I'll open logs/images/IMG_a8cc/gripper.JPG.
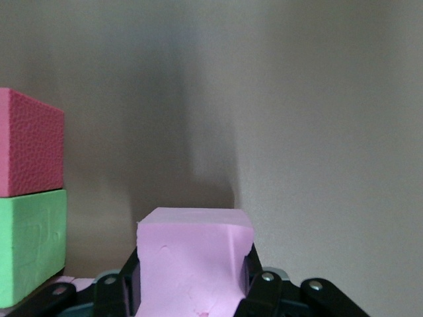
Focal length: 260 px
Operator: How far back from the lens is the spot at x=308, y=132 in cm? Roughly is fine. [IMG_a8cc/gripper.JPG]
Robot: Approximately 21 cm
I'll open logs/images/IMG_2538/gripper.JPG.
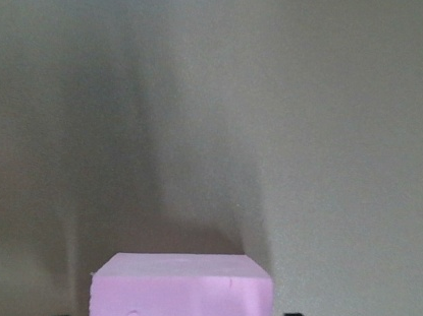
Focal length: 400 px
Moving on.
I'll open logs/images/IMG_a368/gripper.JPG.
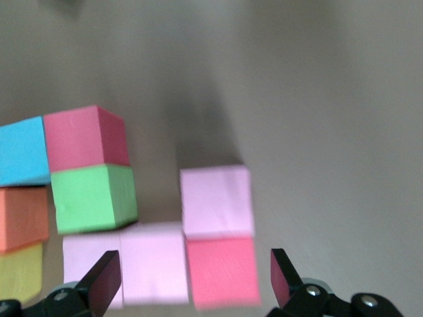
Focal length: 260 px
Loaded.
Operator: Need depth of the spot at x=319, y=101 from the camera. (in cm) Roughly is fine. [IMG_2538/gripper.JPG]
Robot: Approximately 21 cm
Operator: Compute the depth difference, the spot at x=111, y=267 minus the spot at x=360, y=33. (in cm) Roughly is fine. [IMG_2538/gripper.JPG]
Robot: Approximately -7 cm
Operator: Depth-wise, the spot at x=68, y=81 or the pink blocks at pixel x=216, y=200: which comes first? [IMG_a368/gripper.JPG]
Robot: The pink blocks at pixel x=216, y=200
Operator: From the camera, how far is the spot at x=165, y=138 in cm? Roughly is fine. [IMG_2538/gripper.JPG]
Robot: Approximately 20 cm
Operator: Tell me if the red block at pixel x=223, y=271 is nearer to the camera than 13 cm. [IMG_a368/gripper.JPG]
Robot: No
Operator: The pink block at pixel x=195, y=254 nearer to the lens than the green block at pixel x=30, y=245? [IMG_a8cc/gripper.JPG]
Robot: Yes
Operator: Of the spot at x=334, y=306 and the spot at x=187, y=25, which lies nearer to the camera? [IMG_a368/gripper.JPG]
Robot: The spot at x=334, y=306
